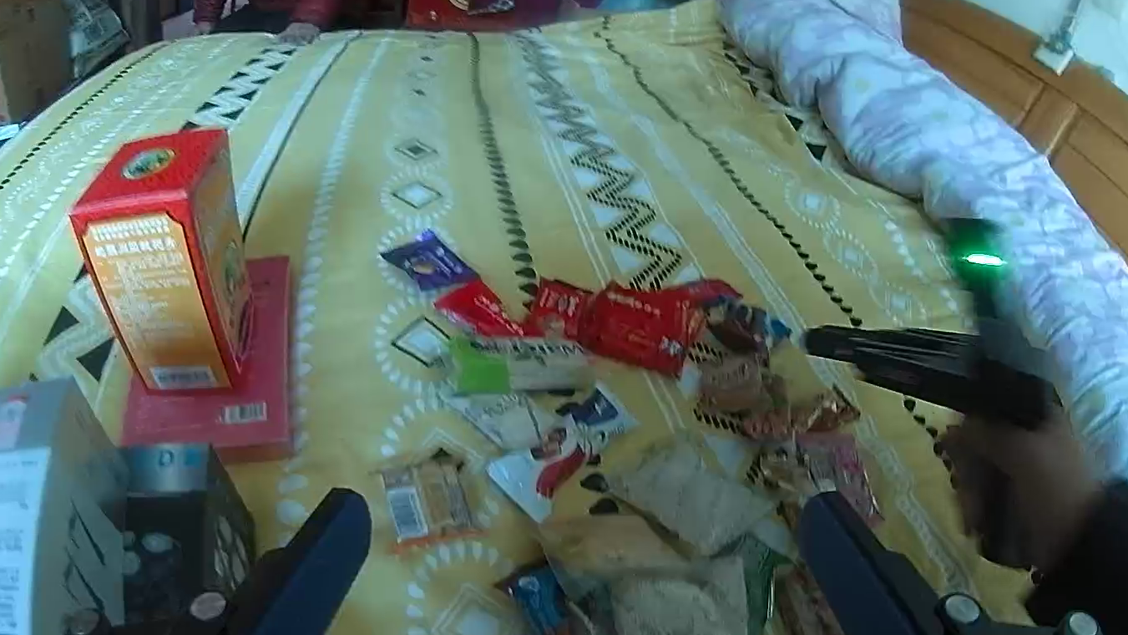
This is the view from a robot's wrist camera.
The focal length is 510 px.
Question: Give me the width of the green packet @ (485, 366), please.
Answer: Roughly 3.5 centimetres

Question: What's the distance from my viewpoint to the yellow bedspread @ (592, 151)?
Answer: Roughly 61.9 centimetres

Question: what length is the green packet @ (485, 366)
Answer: Roughly 9.6 centimetres

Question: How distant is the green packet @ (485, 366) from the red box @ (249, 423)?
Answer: Roughly 15.2 centimetres

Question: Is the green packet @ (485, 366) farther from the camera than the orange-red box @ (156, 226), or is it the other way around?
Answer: The green packet

